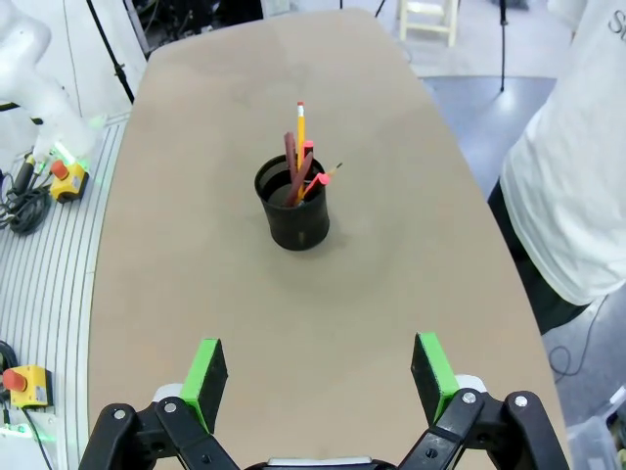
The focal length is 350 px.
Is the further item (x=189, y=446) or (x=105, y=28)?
(x=105, y=28)

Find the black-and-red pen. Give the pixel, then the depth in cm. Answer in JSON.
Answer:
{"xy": [321, 179], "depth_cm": 37.1}

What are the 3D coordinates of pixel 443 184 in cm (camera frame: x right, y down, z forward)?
(19.7, -8.9, 50.6)

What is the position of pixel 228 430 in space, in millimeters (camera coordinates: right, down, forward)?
(-97, 215, 364)

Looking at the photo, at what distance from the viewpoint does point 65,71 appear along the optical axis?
1.177 metres

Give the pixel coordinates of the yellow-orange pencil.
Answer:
(300, 123)

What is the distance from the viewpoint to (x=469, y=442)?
8.9cm

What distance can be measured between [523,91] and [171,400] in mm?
2705

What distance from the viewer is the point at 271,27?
79.1 cm

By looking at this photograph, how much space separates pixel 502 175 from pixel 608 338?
1.241 metres

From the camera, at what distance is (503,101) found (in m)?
1.976

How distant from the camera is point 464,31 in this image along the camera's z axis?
2.415 meters

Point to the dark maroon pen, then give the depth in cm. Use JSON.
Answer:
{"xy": [290, 161], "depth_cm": 41.2}

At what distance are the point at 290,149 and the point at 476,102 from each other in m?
2.066

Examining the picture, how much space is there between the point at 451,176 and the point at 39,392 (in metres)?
0.808

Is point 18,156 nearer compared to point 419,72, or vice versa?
point 18,156

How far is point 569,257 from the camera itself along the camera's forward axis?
0.475 meters

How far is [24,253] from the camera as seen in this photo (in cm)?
68.4

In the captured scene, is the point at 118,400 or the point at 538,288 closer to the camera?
the point at 118,400

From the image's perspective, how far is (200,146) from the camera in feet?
1.928
